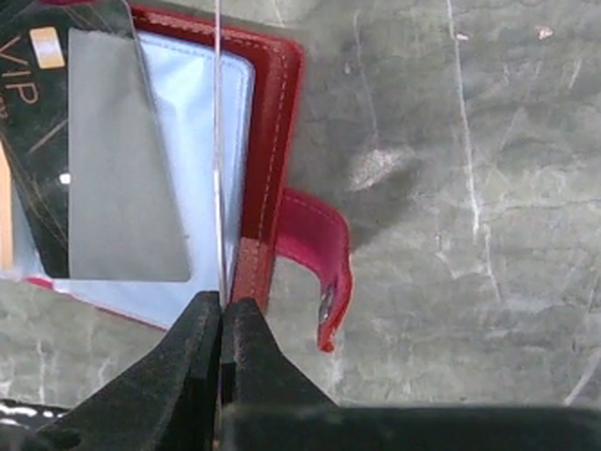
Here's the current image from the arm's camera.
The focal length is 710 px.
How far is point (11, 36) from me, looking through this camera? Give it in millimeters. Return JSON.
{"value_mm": 189}
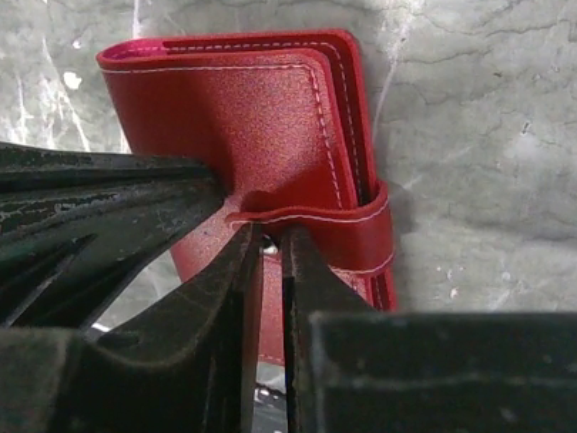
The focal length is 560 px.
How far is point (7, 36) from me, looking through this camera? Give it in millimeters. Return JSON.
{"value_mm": 189}
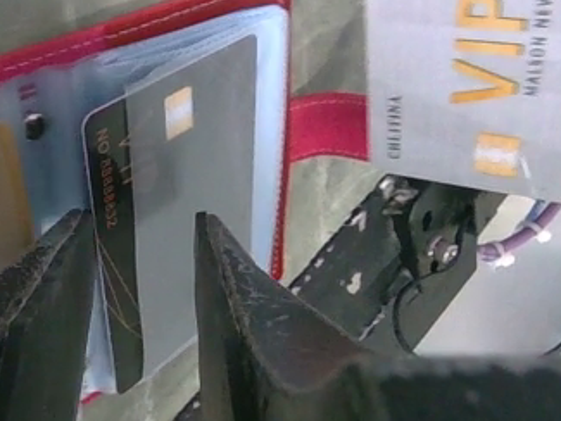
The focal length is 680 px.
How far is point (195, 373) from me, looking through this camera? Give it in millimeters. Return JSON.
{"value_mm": 226}
